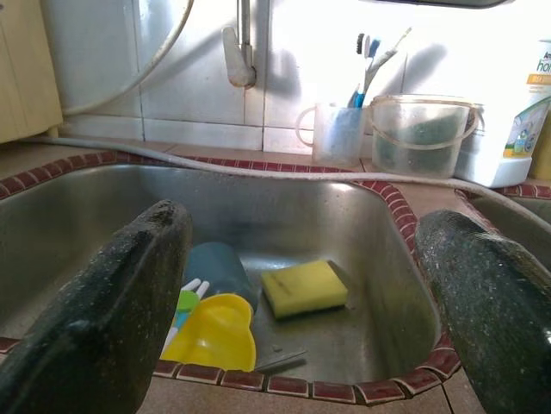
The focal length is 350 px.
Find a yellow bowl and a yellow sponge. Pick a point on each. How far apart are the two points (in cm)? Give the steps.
Yellow bowl: pixel (215, 336), depth ≈ 29.7 cm
Yellow sponge: pixel (303, 288), depth ≈ 43.0 cm
Difference in the image plane ≈ 8.6 cm
Depth difference = 43.0 - 29.7 = 13.3 cm
Total distance = √(difference in the image plane² + depth difference²) = √(8.6² + 13.3²) = 15.8 cm
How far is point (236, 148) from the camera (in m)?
0.532
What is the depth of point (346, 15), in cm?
45.3
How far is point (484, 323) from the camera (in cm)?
7.1
